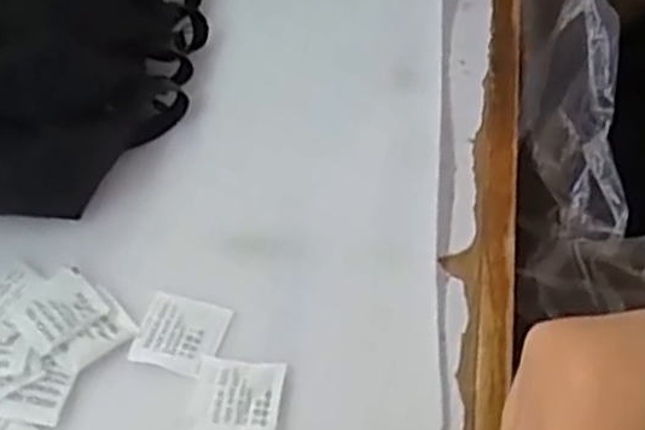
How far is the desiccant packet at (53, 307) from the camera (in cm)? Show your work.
Endpoints: (21, 337), (92, 285)
Actual span ≈ 4.5 cm
Span in pixels = √((92 - 21)² + (337 - 285)²) = 88 px
Focal length ≈ 880 px
Distance = focal length · actual span / span in pixels = 880 · 4.5 / 88 = 45.0 cm
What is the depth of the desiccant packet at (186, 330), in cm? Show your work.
Endpoints: (140, 324), (220, 347)
Actual span ≈ 4.2 cm
Span in pixels = √((220 - 140)² + (347 - 324)²) = 83 px
Distance = focal length · actual span / span in pixels = 880 · 4.2 / 83 = 44.5 cm
